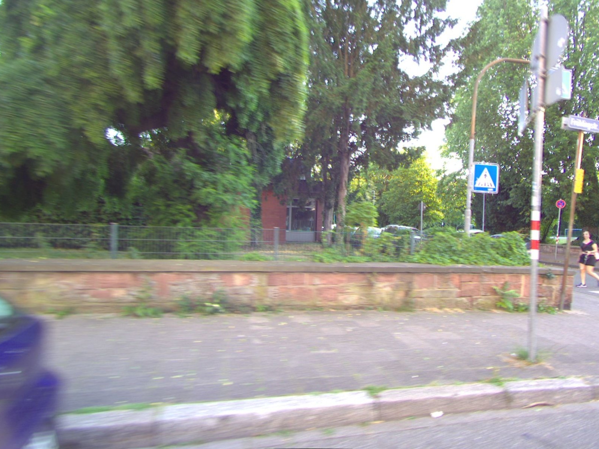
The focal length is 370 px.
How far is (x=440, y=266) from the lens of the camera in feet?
20.3

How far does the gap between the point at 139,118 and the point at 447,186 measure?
120 feet

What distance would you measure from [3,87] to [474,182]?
10348 millimetres

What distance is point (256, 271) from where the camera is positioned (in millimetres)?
5555

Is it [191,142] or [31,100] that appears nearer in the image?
[31,100]

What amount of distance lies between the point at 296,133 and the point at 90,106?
2.77 metres

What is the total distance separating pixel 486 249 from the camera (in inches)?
276

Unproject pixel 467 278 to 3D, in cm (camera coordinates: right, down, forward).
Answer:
(293, 91, 632)

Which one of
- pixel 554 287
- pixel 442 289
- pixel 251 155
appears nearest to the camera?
pixel 442 289

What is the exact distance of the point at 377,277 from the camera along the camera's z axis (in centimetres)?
595

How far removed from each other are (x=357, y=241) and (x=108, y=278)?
4.26 metres

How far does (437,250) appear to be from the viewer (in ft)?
21.8

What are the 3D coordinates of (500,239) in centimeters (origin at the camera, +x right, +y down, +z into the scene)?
(398, 29, 716)

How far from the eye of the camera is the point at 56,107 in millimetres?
5006

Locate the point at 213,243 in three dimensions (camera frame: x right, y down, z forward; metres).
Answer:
(-1.62, 0.35, 7.03)

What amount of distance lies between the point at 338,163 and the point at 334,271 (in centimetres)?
859

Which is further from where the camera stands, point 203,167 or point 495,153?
point 495,153

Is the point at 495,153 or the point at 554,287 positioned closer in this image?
the point at 554,287

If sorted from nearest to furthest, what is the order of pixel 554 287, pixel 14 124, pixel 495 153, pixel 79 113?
pixel 14 124 < pixel 79 113 < pixel 554 287 < pixel 495 153

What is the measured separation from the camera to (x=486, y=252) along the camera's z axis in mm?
6939

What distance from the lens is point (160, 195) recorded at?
712 centimetres

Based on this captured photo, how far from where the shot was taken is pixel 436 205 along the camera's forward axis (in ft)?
156

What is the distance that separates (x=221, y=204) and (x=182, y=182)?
0.82 meters
